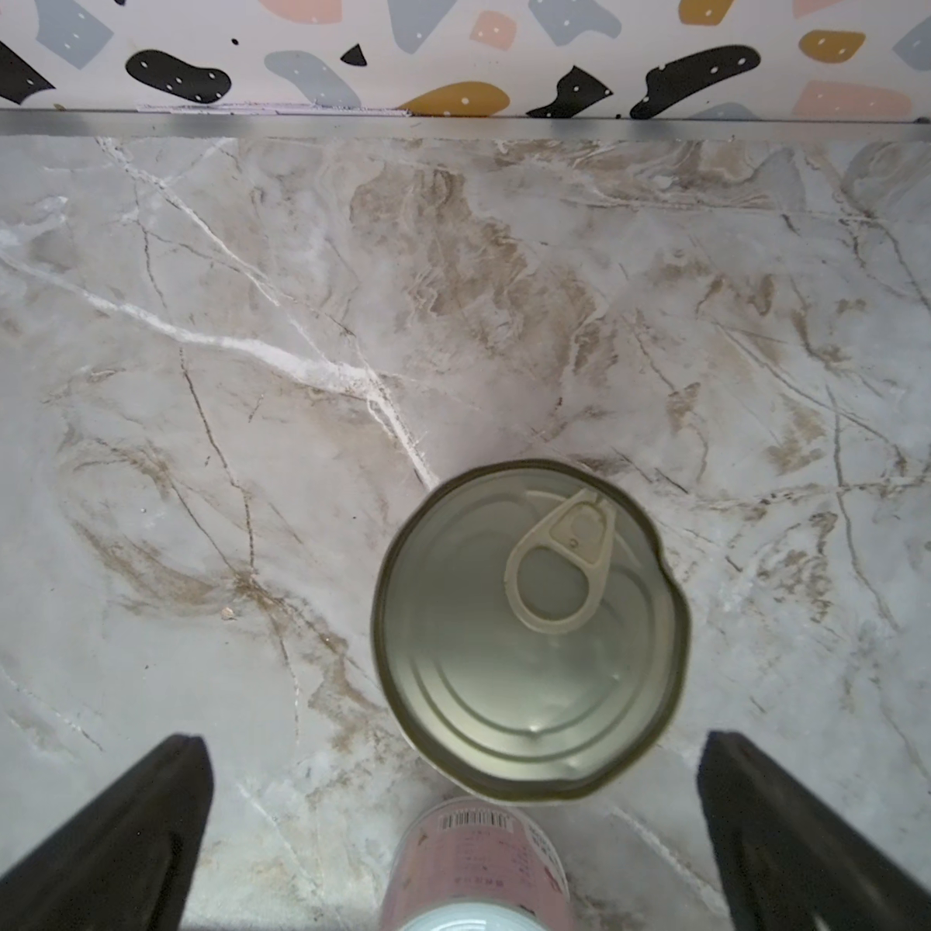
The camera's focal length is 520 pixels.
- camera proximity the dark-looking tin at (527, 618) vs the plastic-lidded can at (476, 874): The dark-looking tin.
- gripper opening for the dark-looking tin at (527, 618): 7.2 cm.
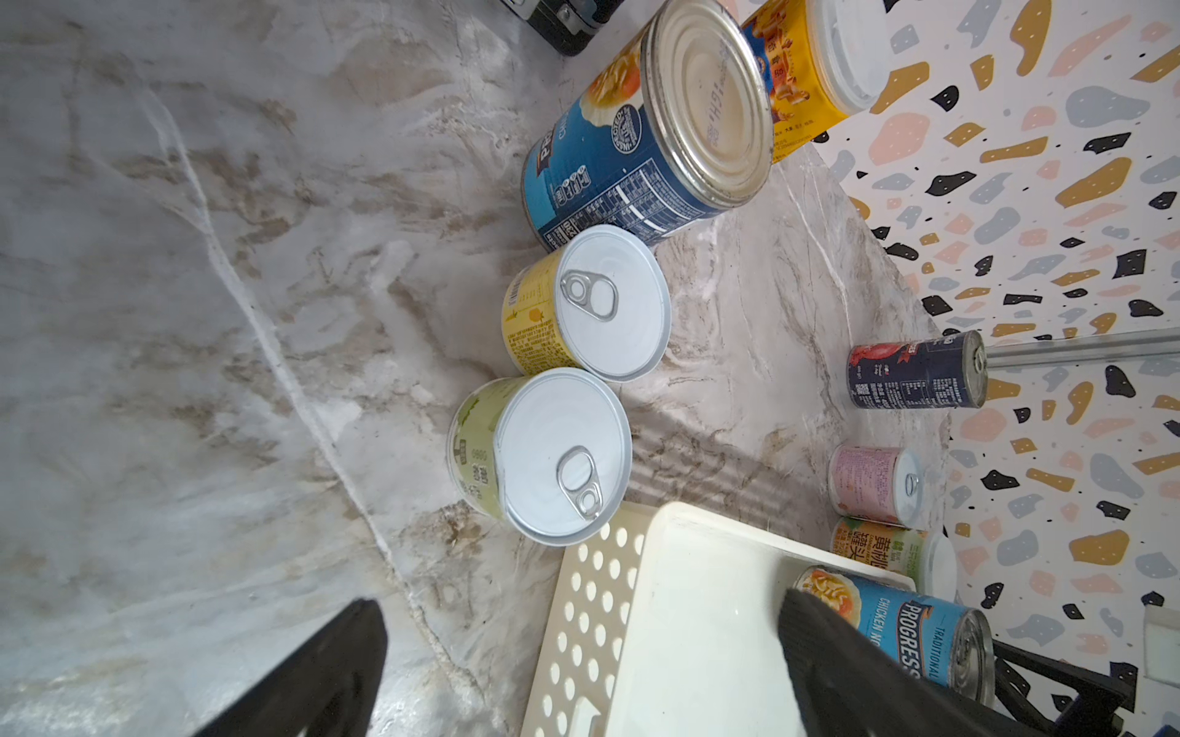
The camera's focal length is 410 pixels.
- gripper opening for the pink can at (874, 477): 9.5 cm.
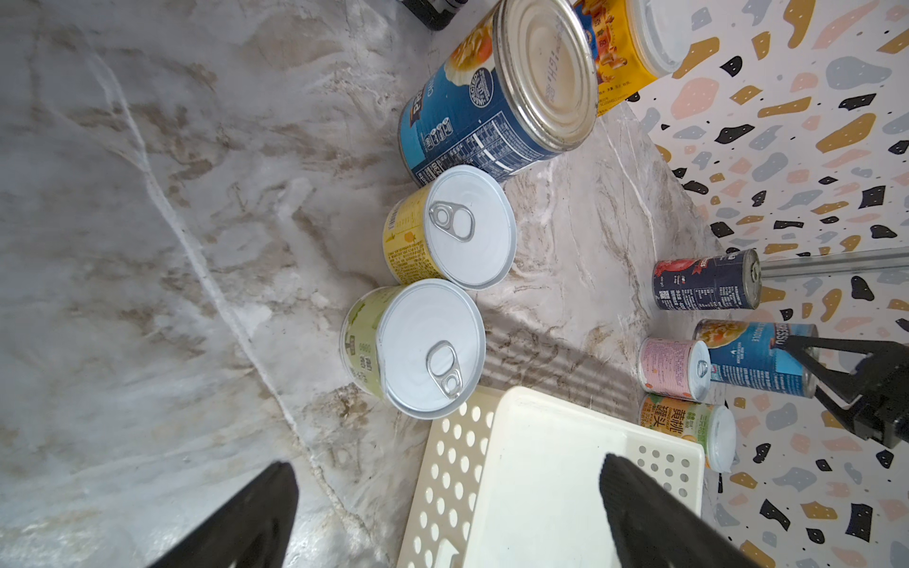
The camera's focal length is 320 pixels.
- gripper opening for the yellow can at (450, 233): 9.0 cm.
